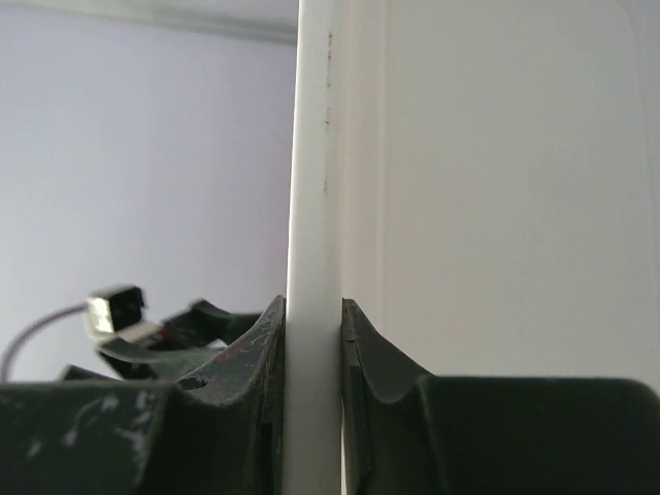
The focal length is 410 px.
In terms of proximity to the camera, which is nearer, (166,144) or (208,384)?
(208,384)

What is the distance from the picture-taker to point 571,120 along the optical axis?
277mm

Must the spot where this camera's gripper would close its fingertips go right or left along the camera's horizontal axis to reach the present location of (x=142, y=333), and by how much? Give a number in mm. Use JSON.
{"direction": "left", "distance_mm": 181}

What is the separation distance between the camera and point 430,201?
0.26 m

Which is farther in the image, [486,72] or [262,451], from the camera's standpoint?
[486,72]

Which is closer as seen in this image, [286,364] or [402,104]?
[286,364]

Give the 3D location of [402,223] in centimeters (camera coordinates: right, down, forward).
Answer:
(4.6, -1.8, 25.8)

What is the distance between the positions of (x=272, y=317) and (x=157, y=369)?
0.25 meters

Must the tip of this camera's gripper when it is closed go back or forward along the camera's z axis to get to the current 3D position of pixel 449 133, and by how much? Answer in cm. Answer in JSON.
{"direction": "forward", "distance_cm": 11.6}

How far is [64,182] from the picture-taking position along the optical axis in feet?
2.37

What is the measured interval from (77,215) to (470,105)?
2.348 feet

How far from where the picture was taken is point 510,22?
0.26 metres

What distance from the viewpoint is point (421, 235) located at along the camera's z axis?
0.26 metres

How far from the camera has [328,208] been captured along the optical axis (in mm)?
123

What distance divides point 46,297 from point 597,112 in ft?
2.73

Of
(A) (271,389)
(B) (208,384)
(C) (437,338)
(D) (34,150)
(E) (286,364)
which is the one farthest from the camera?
(D) (34,150)

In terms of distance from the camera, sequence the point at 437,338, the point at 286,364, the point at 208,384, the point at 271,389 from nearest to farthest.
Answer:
the point at 208,384 < the point at 271,389 < the point at 286,364 < the point at 437,338

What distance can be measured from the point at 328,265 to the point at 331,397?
3.9 centimetres

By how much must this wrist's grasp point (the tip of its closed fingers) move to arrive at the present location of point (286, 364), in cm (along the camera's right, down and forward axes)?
(-0.9, 1.3, -2.9)

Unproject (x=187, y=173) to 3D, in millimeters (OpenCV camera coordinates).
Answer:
(-275, -149, 777)

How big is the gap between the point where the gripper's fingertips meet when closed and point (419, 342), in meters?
0.12

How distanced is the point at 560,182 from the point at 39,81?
0.86 meters

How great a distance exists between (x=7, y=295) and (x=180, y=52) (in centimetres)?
54.4

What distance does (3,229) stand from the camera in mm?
699

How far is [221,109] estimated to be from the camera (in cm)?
79.1

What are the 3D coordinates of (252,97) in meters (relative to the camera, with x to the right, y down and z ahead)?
(-0.154, -0.305, 0.800)

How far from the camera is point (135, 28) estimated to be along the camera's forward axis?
30.09 inches
